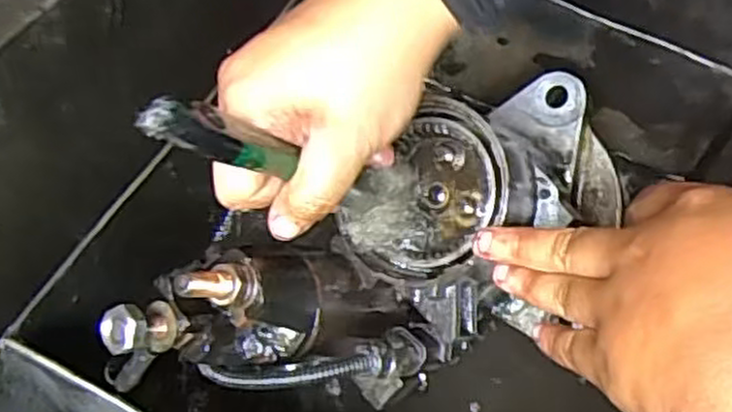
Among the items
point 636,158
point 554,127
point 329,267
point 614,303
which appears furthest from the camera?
point 636,158

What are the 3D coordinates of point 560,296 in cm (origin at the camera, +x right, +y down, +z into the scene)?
(7.6, 3.5, 29.6)

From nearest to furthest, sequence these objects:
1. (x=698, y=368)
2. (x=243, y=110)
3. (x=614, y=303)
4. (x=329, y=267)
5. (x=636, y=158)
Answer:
(x=698, y=368) < (x=614, y=303) < (x=243, y=110) < (x=329, y=267) < (x=636, y=158)

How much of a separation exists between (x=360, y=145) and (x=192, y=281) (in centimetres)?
8.1

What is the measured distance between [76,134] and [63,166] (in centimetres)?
1.9

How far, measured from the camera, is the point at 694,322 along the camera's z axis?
21.6cm

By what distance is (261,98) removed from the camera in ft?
0.93

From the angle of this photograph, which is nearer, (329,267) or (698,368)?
(698,368)

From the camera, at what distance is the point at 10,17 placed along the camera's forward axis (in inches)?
13.85

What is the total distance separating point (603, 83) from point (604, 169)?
8.7 centimetres

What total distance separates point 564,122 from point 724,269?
0.21 metres

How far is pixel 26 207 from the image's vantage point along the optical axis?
0.41 meters

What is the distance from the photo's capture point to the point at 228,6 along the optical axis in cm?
49.2

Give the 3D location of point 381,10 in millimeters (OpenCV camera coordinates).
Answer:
(6, -74, 285)

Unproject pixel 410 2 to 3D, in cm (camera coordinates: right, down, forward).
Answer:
(1.6, -7.6, 28.4)

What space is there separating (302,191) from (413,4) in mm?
83

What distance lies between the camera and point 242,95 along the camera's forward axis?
28.4cm

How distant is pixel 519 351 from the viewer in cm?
43.1

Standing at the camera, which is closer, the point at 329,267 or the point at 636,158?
the point at 329,267

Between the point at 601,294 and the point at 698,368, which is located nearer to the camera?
the point at 698,368

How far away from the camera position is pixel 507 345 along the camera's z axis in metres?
0.43

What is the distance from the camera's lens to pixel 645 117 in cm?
48.7

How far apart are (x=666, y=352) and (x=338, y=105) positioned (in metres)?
0.14
